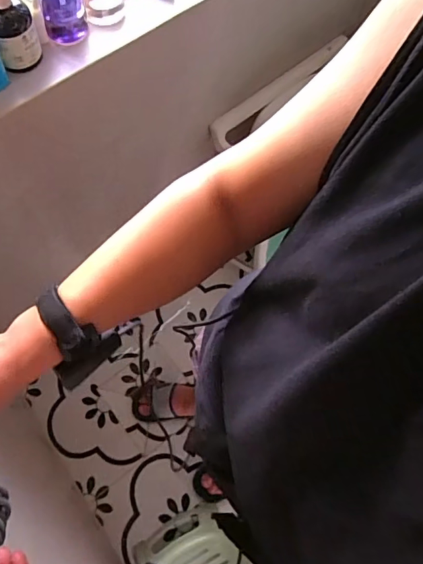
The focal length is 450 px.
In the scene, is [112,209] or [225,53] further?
[112,209]

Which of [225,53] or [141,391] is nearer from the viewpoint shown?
[225,53]

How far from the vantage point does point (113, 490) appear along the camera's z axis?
1.338 meters

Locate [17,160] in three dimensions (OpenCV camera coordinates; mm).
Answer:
(-345, -215, 727)

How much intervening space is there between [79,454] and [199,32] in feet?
3.911

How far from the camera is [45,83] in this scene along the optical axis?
623 mm

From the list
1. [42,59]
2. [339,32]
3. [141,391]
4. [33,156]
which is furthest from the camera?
[141,391]

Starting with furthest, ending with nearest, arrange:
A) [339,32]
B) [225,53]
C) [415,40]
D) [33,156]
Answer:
[339,32] → [225,53] → [33,156] → [415,40]

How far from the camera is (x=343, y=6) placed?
1.015 metres

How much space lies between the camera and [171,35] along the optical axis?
0.736 meters

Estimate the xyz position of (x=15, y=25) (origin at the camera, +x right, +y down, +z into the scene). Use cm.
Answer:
(-27.7, -36.3, 56.7)

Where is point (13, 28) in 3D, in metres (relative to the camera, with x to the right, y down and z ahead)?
(-0.281, -0.360, 0.567)

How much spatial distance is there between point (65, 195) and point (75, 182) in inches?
1.39

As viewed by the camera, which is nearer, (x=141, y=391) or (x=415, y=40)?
(x=415, y=40)

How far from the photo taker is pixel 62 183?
0.881 m

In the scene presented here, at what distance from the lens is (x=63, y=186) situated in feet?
2.930

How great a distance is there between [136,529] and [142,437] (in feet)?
0.794

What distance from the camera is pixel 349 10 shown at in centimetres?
103.3

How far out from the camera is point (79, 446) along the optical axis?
135.6 cm

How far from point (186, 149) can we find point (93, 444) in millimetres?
919

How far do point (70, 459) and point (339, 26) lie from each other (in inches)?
54.10

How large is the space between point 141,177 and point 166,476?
881 mm

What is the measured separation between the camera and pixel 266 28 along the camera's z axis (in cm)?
90.3
